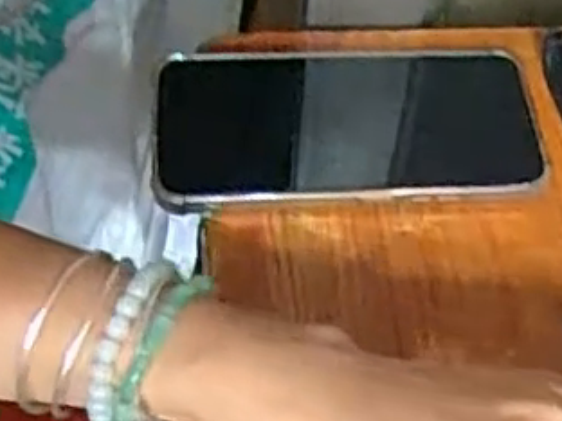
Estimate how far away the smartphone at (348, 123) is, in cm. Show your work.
Edges: (155, 136), (531, 108)
Real size across the view ≈ 16.5 cm
Apparent size = √((531 − 155)² + (136 − 108)²) = 377 px
Focal length ≈ 1080 px
Depth = focal length × real size / apparent size = 1080 × 16.5 / 377 = 47.3 cm
